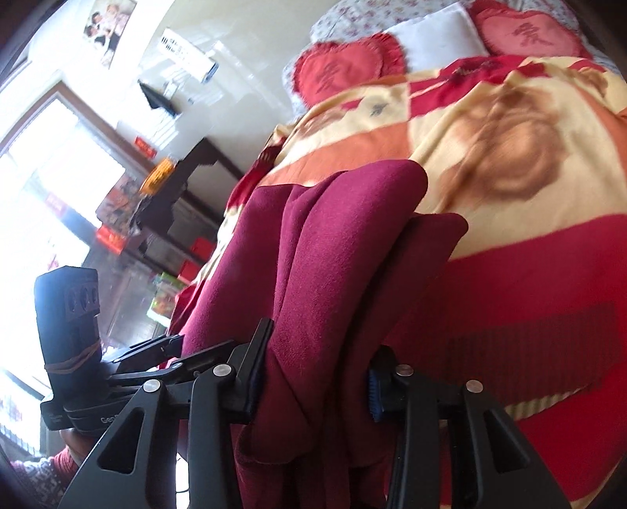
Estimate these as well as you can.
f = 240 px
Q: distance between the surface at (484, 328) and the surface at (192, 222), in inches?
About 104.2 in
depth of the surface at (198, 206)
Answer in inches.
About 90.5 in
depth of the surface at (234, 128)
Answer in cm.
About 144.7 cm
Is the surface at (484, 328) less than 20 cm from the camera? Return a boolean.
True
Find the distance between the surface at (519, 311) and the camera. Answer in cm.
About 12.4 cm
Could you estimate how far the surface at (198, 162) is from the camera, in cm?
About 150.9 cm
